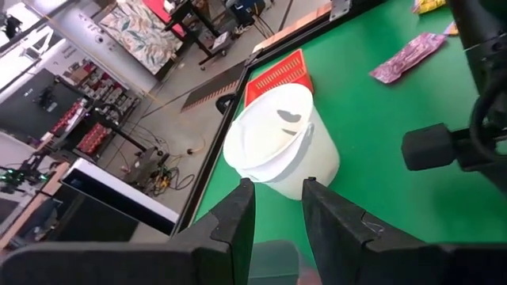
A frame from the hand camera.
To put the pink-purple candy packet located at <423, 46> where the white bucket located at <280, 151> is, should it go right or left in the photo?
left
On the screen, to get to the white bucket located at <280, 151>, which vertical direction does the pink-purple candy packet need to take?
down
